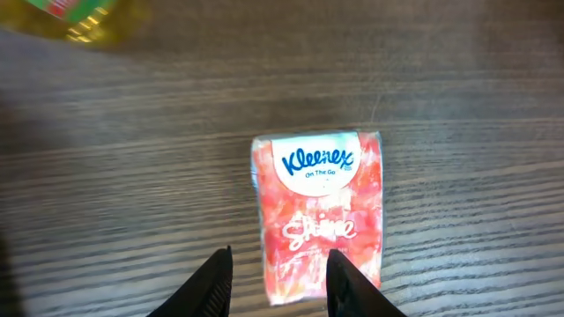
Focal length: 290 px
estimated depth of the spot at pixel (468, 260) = 6 inches
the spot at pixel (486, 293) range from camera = 7 inches
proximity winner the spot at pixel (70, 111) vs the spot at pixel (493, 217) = The spot at pixel (70, 111)
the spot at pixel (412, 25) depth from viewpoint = 6 inches
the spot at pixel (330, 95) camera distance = 6 inches
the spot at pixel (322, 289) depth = 5 inches
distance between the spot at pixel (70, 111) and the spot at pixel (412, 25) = 7 inches
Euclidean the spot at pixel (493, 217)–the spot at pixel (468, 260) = 1 inch
